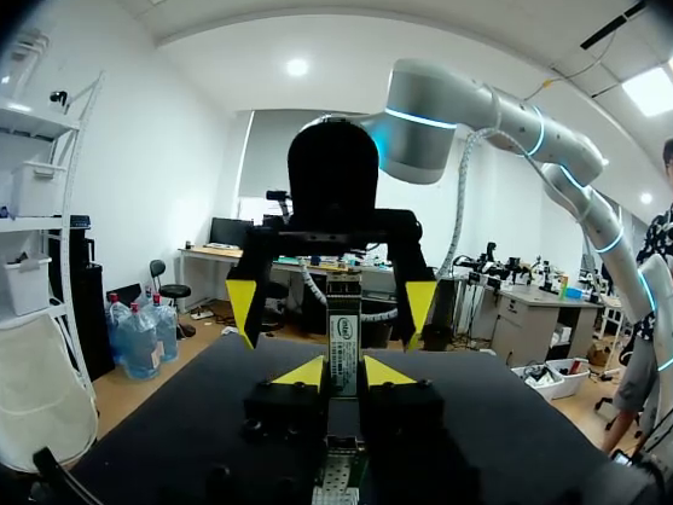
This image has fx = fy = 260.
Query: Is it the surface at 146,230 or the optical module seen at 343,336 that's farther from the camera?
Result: the surface at 146,230
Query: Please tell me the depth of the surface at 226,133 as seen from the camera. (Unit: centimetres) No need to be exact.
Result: 298 cm
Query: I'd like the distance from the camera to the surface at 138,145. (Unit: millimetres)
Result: 1575 mm
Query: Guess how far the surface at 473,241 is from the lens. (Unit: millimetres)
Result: 2710 mm
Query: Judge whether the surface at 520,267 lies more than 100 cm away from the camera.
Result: yes
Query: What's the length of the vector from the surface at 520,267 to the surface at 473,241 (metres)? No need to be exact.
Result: 1.06 m
